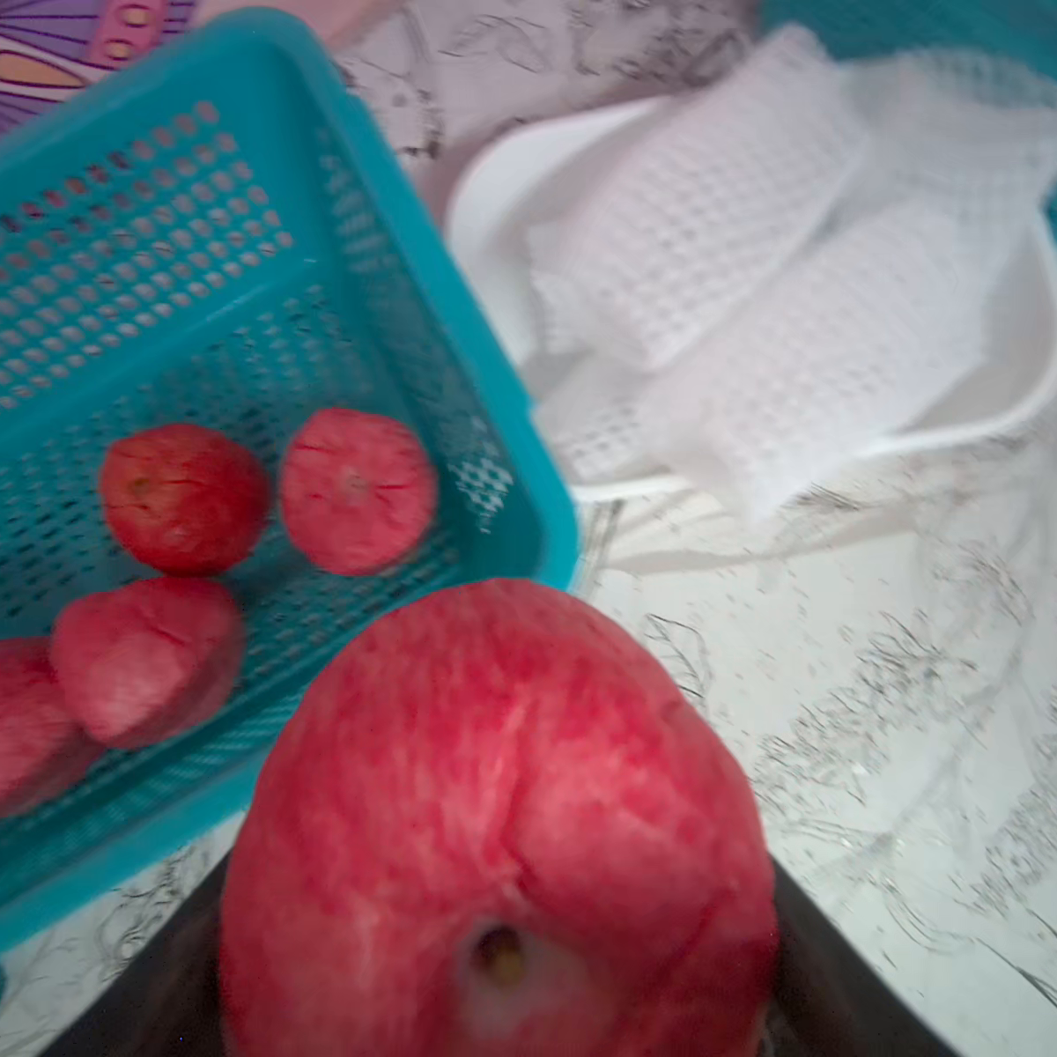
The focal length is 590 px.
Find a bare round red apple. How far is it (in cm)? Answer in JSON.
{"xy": [497, 886], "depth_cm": 5.9}
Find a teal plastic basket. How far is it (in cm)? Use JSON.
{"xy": [180, 258], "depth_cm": 29.6}
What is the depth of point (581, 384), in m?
0.258
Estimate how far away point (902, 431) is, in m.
0.232
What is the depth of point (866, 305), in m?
0.220
